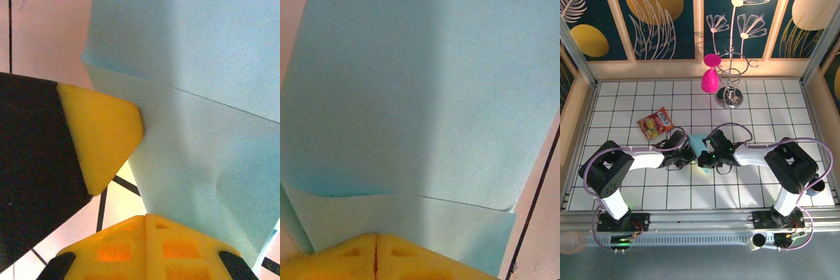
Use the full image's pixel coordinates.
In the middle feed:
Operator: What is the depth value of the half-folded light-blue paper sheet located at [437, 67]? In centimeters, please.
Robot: The depth is 9.1 cm.
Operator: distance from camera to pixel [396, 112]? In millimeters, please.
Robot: It's 86 mm away.
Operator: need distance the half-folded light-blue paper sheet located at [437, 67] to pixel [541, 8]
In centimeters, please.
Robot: 4.9 cm
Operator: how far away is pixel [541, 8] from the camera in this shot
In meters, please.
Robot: Roughly 0.116 m.
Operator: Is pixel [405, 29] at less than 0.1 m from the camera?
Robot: Yes.
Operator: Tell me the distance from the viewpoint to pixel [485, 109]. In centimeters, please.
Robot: I'd say 11.1 cm.
